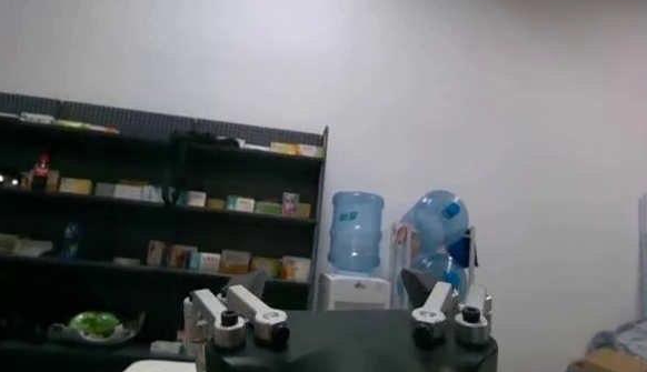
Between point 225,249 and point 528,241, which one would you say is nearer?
point 225,249

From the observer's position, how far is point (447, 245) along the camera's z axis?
73.62 inches

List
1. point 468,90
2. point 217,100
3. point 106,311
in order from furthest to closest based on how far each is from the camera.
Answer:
point 468,90 → point 217,100 → point 106,311

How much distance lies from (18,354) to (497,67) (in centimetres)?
301.5

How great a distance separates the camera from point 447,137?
7.544ft

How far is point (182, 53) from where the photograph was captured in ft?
7.07

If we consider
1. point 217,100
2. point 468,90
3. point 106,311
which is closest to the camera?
point 106,311

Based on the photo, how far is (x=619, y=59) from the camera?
2560 millimetres

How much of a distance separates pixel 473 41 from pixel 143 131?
214.3cm

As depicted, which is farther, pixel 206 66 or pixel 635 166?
pixel 635 166

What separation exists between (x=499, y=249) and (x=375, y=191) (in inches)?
33.42

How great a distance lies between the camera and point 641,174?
244.8 centimetres

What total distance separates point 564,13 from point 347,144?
1.84 m

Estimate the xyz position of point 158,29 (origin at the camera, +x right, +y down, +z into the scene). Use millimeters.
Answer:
(-983, -931, 2158)

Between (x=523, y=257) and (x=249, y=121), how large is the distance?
1.85 m

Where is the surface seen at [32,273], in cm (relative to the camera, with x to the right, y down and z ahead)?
(-146.9, 44.4, 180.9)

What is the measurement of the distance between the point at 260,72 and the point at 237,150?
623 mm

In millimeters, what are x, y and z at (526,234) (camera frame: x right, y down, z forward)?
(1263, 305, 2270)

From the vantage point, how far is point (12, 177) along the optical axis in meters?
1.78

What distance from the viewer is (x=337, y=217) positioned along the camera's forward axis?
73.12 inches

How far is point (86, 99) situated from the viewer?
203.7 centimetres

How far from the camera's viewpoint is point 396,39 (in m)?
2.35

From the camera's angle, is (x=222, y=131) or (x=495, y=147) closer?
(x=222, y=131)
